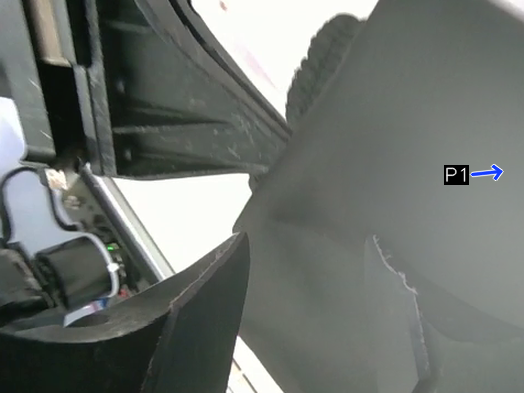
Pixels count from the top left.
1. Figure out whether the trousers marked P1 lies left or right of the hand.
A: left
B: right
B
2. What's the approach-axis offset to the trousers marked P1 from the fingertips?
0.009 metres
